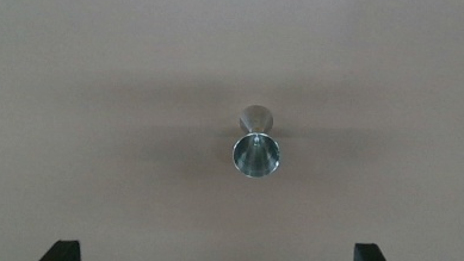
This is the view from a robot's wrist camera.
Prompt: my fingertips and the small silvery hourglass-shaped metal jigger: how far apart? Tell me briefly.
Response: 30.3 centimeters, roughly.

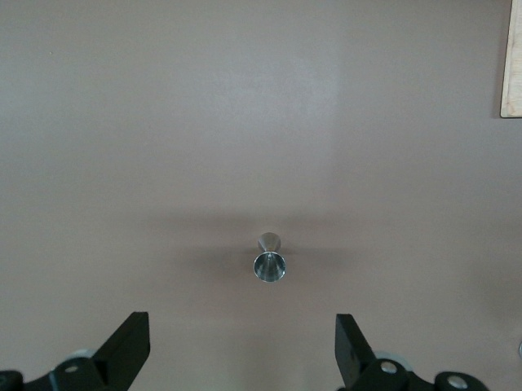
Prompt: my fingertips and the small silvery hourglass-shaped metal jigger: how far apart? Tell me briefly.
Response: 30.8 centimeters, roughly.

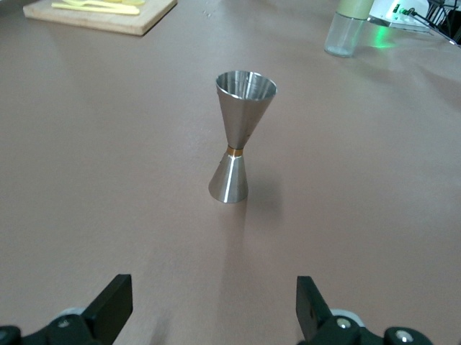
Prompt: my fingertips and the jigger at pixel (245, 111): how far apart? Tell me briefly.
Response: 11.9 centimeters, roughly.

